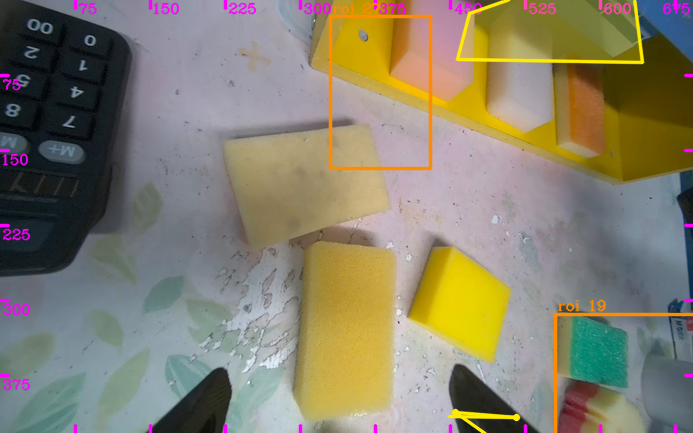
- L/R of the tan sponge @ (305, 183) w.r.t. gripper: Left.
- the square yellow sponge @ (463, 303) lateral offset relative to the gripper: Right: 11 cm.
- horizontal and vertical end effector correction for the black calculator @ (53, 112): Left: 15 cm; up: 9 cm.
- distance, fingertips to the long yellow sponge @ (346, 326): 8 cm.
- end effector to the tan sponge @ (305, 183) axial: 11 cm.
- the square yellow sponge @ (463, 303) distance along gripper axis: 11 cm.
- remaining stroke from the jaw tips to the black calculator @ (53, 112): 8 cm.
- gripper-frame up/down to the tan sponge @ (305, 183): Up: 4 cm.
